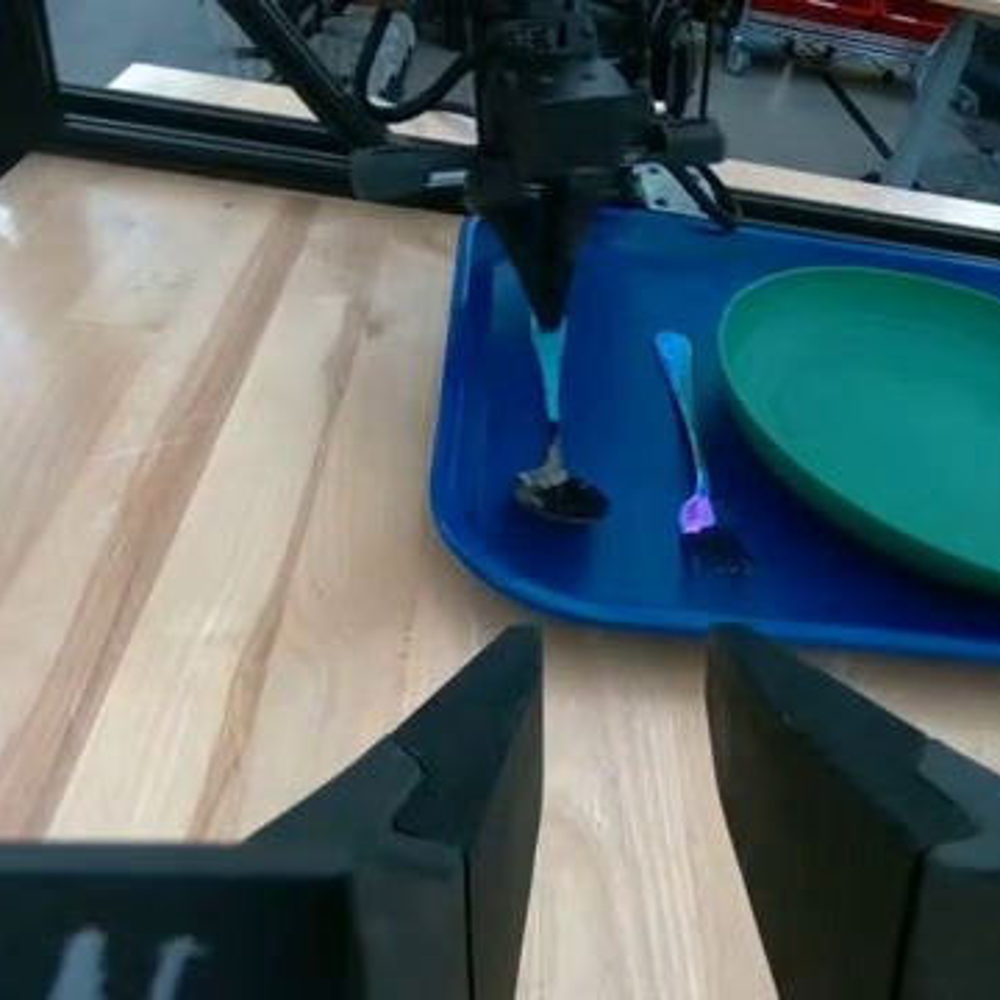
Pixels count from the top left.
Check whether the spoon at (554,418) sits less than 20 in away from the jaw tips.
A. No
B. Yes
B. Yes
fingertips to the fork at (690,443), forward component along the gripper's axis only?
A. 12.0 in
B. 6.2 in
A. 12.0 in
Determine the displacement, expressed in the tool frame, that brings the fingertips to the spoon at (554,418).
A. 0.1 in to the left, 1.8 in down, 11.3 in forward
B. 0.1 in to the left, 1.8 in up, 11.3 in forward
A. 0.1 in to the left, 1.8 in down, 11.3 in forward
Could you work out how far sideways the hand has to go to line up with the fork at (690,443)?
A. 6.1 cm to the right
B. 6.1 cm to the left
A. 6.1 cm to the right
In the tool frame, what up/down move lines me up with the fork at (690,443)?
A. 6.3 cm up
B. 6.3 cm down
B. 6.3 cm down
